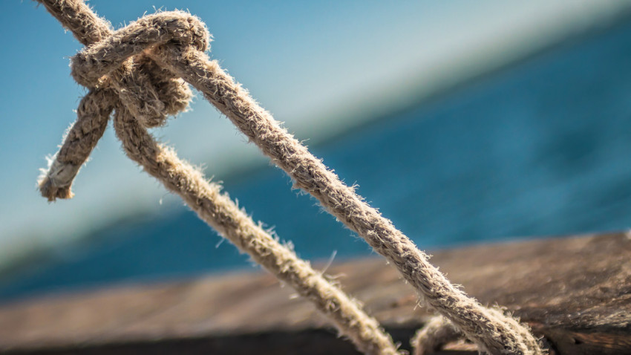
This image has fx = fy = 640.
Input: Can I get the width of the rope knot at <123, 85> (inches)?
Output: Approx. 1.8 in.
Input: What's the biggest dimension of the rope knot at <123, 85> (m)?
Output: Approx. 0.085 m.
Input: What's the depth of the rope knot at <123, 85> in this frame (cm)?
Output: Approx. 23.8 cm.
